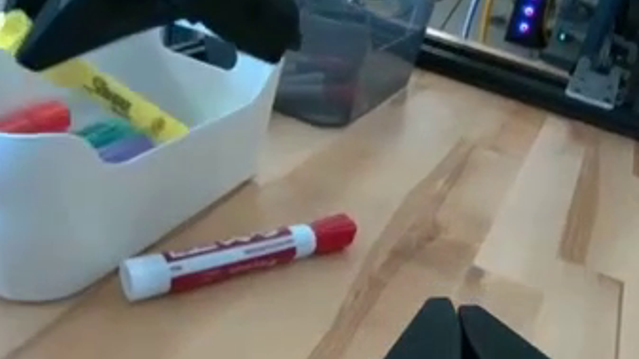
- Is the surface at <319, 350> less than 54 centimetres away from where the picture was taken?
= yes
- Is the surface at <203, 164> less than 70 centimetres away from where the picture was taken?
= yes
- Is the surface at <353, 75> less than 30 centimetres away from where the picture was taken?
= no
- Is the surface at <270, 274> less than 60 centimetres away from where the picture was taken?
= yes
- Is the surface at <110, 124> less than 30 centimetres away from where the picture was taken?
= no
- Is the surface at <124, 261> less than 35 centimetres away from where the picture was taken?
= yes
